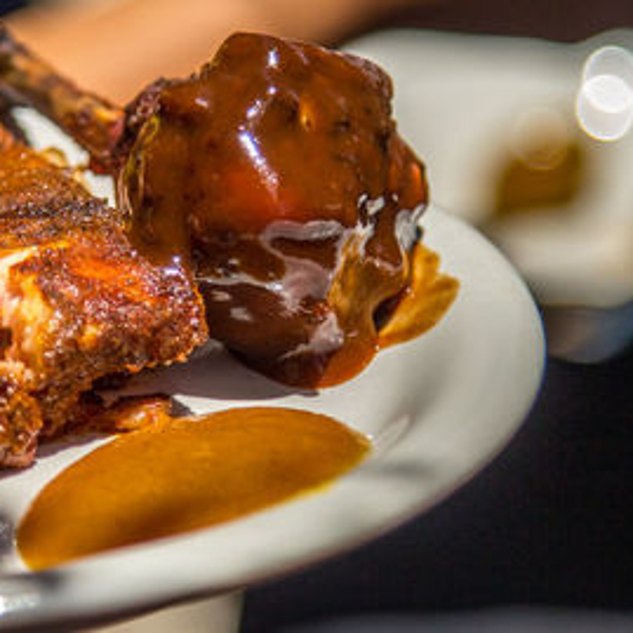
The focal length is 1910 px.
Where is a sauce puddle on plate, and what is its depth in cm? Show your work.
Position in the image: (182, 478)
Endpoints: (17, 535), (361, 436)
Size in pixels = sqrt((361 - 17)^2 + (535 - 436)^2) = 358 px
True size: about 6.5 cm
Depth = focal length * true size / size in pixels = 1910 * 6.5 / 358 = 34.7 cm
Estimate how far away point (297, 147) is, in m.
0.371
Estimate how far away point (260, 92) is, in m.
0.374
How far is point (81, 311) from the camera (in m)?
0.363
